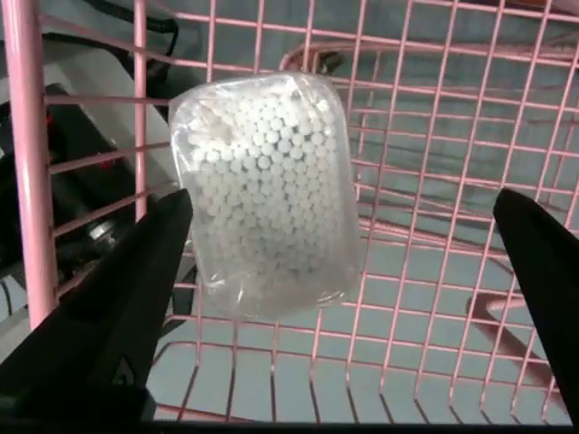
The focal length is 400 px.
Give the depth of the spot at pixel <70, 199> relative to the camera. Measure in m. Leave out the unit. 0.708
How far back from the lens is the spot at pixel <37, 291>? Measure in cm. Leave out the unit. 12.8
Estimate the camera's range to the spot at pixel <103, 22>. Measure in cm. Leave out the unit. 75.6
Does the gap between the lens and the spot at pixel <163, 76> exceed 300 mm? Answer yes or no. yes
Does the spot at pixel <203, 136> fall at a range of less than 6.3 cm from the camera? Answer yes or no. no
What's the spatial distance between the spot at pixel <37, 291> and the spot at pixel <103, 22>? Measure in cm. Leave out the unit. 78.5
